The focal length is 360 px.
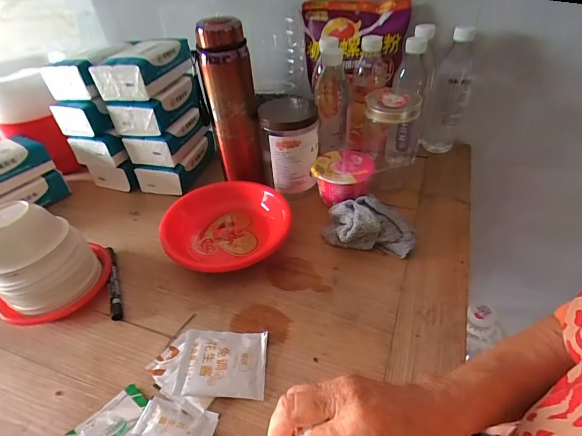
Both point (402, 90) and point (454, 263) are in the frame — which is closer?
point (454, 263)

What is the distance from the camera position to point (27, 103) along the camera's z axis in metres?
0.629

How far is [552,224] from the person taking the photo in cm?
81.5

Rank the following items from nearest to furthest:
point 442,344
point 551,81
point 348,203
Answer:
point 442,344
point 348,203
point 551,81

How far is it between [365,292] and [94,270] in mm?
373

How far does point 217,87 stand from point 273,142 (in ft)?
0.380

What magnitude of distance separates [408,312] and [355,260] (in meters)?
0.107

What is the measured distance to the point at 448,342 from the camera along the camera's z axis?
421mm

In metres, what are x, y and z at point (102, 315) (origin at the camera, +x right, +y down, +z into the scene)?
(-0.247, 0.128, 0.474)

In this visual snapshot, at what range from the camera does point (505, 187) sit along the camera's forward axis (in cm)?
80.5

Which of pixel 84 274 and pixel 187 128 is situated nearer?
pixel 84 274

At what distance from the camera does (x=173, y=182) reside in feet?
2.115

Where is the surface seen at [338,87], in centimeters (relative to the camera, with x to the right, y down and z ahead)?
(7.9, -21.9, 60.3)

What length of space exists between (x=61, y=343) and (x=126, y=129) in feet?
1.123

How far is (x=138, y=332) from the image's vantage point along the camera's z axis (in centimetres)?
45.5

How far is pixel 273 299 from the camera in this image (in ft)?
1.579

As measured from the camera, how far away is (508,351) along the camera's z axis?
30.4 cm

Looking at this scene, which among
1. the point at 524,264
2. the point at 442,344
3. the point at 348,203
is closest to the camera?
the point at 442,344

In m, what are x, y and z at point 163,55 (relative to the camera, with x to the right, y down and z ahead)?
(-0.209, -0.267, 0.592)

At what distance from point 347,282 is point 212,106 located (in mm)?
337

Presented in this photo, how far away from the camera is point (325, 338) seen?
435 mm

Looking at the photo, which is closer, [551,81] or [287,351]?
[287,351]

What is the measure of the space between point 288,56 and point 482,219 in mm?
577
